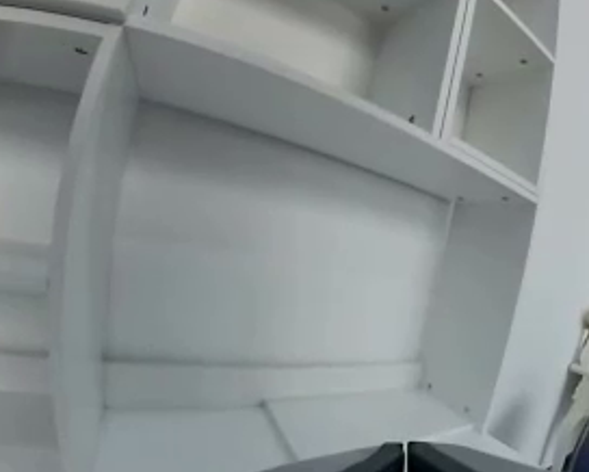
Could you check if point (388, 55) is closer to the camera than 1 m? Yes.
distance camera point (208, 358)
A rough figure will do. 60 cm.
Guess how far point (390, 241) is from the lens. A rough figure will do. 70 cm.
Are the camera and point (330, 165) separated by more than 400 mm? Yes.
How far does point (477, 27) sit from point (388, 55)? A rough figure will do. 19 cm.
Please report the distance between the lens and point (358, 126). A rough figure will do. 45 cm.
